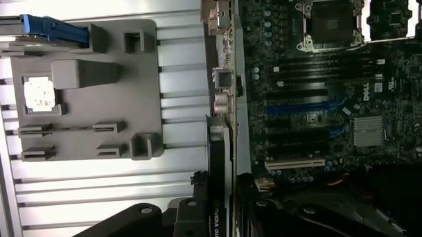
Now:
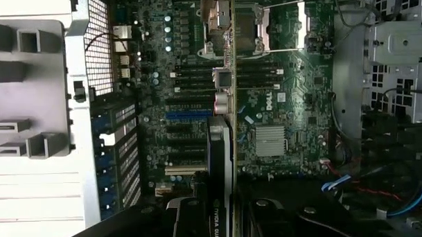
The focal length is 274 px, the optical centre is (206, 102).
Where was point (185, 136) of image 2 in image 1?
[283, 130]
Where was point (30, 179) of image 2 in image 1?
[123, 180]
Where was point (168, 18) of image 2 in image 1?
[269, 13]
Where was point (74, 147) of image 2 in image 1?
[167, 147]
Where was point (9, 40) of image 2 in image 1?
[105, 42]
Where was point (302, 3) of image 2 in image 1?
out of view
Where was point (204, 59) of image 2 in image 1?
[302, 52]
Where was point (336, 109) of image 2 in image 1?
out of view
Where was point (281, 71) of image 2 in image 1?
[383, 61]
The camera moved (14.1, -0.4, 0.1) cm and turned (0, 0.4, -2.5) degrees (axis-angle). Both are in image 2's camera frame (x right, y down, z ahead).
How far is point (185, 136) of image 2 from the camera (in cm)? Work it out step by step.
Same point in image 1: (283, 130)
Lens distortion: small
Corrected for the turn = (283, 130) rotated by (0, -0.4, 2.5) degrees = (280, 133)
Parallax in x = 280 - 185 = 95 px
Pixels from centre = 280 - 206 = 74 px
Depth = (focal length * move right - pixels from centre * move ahead) / parallax = (274 * 14.1 - 74 * 0.1) / 95 = (3863.4 - 7.4) / 95 = 3856 / 95 = 40.6 cm
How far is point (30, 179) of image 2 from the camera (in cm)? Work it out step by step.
Same point in image 1: (123, 180)
Lens distortion: small
Corrected for the turn = (123, 180) rotated by (0, -0.4, 2.5) degrees = (118, 176)
Parallax in x = 118 - 30 = 88 px
Pixels from centre = 118 - 206 = -88 px
Depth = (focal length * move right - pixels from centre * move ahead) / parallax = (274 * 14.1 - (-88) * 0.1) / 88 = (3863.4 - (-8.8)) / 88 = 3872.2 / 88 = 44.0 cm
